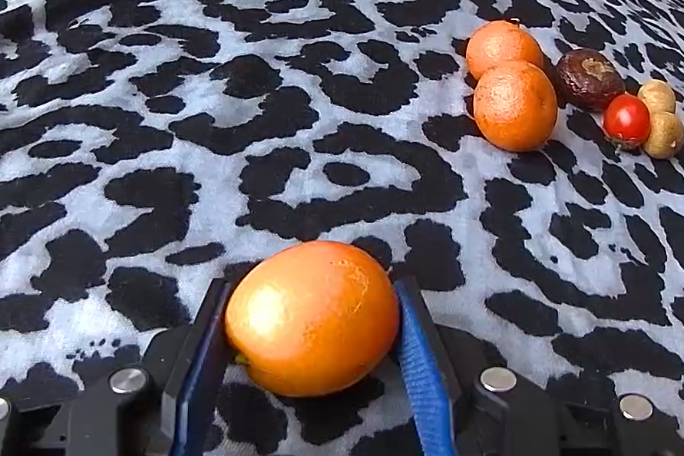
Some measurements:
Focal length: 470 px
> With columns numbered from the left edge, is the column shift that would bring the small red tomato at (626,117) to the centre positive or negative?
negative
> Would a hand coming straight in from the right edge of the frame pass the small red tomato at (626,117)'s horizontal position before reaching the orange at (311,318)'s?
yes
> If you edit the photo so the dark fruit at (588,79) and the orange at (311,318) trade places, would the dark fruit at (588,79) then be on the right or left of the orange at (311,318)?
left
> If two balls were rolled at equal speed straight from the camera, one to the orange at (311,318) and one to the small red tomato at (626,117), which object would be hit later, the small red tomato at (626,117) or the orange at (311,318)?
the small red tomato
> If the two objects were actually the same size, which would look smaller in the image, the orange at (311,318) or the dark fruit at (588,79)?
the dark fruit
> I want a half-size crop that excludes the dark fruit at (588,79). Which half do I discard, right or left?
right
